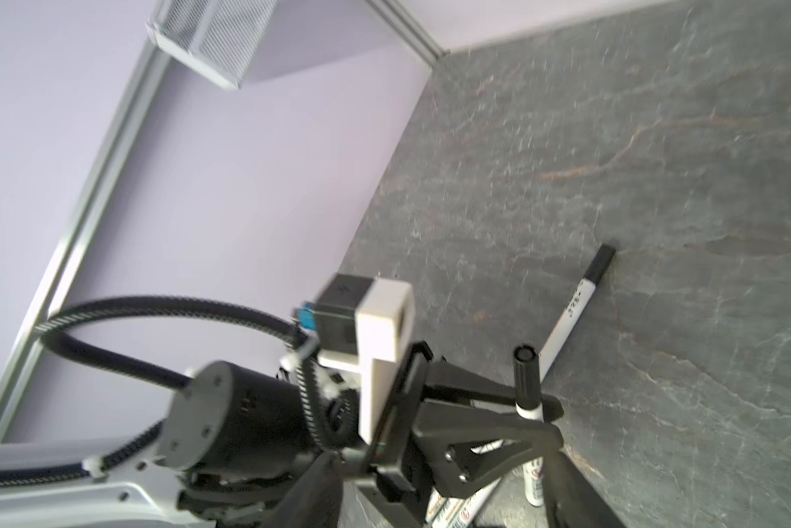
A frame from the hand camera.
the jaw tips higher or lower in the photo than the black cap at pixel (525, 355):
lower
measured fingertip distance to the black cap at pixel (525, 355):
9.2 centimeters
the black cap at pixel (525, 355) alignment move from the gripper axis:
right 4.4 centimeters and down 2.5 centimeters
